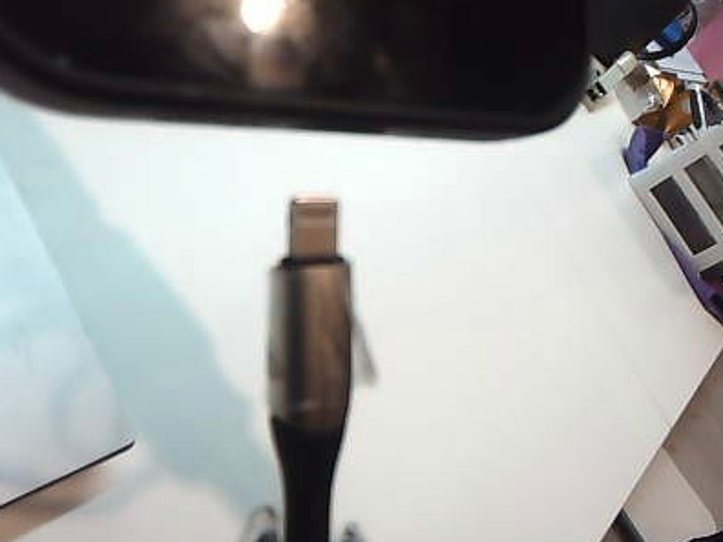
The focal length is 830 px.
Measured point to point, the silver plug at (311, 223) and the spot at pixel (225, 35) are 0.027 m apart.
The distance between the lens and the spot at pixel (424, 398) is 0.506 m.
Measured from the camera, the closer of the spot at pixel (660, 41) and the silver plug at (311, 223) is the silver plug at (311, 223).
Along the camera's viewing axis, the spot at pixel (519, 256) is 0.711 m out.
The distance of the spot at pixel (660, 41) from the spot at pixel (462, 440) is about 1.241 m.
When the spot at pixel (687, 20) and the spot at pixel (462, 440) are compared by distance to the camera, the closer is the spot at pixel (462, 440).
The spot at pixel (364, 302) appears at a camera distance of 0.511 m.
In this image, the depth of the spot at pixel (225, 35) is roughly 0.080 m.
